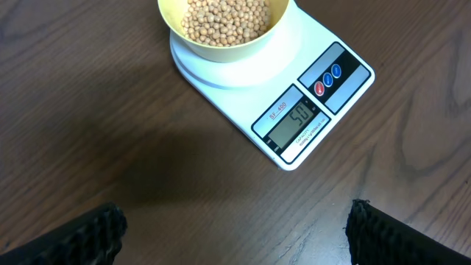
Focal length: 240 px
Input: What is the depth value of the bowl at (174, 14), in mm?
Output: That's 220 mm.
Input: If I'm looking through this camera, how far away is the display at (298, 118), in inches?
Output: Around 9.7 in.
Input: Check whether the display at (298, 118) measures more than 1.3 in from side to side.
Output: no
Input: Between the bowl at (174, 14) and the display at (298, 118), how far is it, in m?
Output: Approximately 0.156 m.
